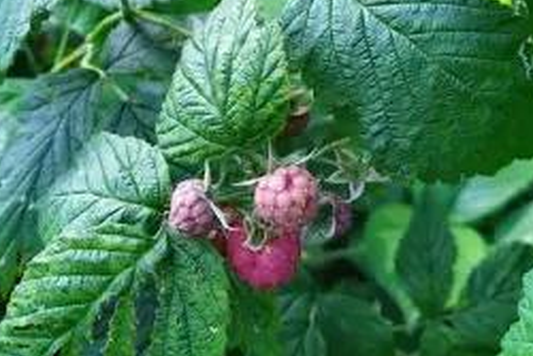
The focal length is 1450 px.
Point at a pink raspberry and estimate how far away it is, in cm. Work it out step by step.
Position in the image: (263, 259)
Opposite edges: (227, 250), (297, 265)
Size in pixels = sqrt((297 - 227)^2 + (265 - 250)^2) = 72 px
Real size: about 1.6 cm
Depth = focal length * real size / size in pixels = 1450 * 1.6 / 72 = 32.2 cm
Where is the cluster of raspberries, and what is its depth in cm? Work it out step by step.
Position in the image: (269, 216)
Opposite edges: (171, 227), (350, 218)
Size in pixels = sqrt((350 - 171)^2 + (227 - 218)^2) = 179 px
Real size: about 3.9 cm
Depth = focal length * real size / size in pixels = 1450 * 3.9 / 179 = 31.6 cm
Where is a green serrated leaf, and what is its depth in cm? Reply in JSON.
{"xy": [75, 280], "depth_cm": 31.5}
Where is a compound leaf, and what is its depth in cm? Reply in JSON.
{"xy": [421, 71], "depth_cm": 32.4}
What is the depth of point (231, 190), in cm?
33.0
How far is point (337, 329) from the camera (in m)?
0.424
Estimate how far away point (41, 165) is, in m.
0.366
